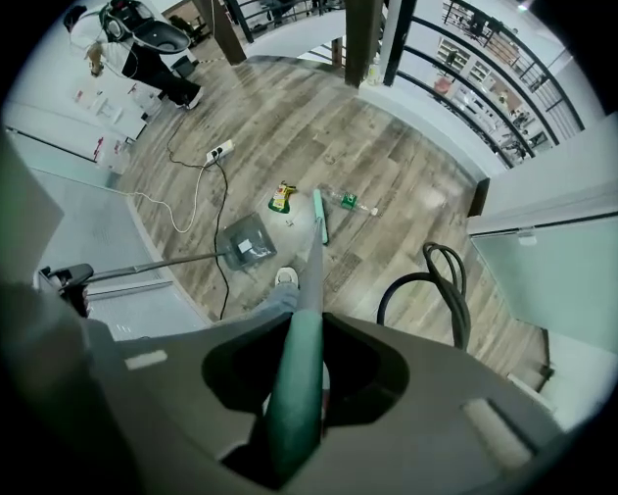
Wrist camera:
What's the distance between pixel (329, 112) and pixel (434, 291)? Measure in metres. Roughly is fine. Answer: Measured point to point, pixel (329, 112) and pixel (434, 291) are 1.24 m apart.
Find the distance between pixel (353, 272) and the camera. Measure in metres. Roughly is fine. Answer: The camera's distance to pixel (353, 272) comes out to 0.71 m.
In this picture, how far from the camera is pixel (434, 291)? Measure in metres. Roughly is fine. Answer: In camera coordinates, pixel (434, 291) has a depth of 0.65 m.
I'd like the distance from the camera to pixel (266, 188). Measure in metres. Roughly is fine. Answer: The camera sees pixel (266, 188) at a depth of 0.77 m.
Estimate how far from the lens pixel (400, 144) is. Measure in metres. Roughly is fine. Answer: The z-distance from the camera to pixel (400, 144) is 0.69 m.
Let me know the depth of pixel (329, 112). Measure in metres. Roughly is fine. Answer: From the lens, pixel (329, 112) is about 0.74 m away.
